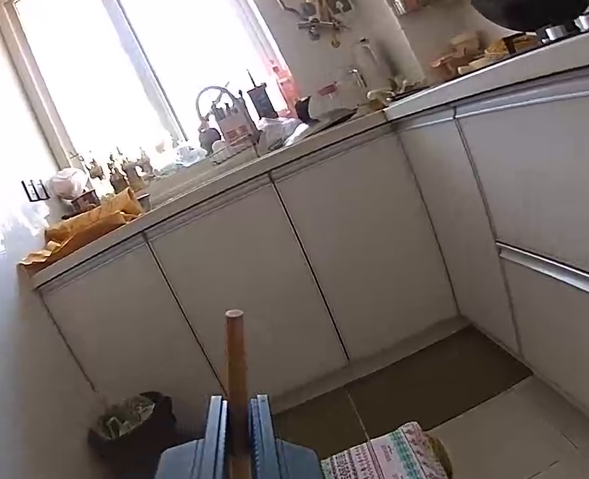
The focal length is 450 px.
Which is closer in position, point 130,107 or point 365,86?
point 365,86

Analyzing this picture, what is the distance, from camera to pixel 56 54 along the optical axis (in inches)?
69.99

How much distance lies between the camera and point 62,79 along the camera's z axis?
1.80m

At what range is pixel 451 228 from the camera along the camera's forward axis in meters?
1.21

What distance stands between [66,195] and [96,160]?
19.9cm

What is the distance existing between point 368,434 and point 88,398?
2.825ft

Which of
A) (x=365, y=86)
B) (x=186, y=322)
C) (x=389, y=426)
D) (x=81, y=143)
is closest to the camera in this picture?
(x=389, y=426)

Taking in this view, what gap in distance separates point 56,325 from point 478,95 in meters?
1.32

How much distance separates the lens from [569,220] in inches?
25.97

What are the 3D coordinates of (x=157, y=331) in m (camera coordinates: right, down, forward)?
(-0.415, 0.276, 1.295)

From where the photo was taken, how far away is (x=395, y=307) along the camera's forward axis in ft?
4.51

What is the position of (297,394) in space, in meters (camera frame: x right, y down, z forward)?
(0.016, 0.498, 1.387)

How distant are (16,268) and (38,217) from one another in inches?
14.13

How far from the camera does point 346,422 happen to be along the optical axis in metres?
1.23

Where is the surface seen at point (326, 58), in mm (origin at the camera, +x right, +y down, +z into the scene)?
(148, -757, 1759)

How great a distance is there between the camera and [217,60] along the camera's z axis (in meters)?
1.85

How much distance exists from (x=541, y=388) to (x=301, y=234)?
0.80 metres

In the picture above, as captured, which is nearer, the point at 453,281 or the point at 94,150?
the point at 453,281

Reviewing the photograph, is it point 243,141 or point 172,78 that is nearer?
point 243,141

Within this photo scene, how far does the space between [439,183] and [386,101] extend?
45.4 centimetres

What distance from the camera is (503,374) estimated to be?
1.13 m

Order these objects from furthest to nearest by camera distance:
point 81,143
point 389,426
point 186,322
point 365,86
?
point 81,143
point 365,86
point 186,322
point 389,426

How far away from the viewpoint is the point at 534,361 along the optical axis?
96.5cm
